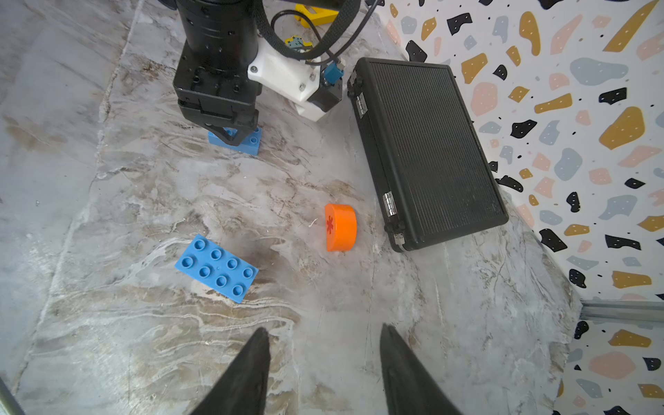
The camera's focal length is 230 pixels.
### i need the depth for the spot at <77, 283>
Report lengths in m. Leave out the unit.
0.230

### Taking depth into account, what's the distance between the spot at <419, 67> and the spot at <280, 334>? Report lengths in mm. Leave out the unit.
453

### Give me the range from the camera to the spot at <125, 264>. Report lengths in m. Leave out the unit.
0.247

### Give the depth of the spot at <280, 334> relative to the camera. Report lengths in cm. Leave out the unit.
28.2

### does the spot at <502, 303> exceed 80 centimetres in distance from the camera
nope

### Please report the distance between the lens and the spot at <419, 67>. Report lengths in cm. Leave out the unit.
41.4

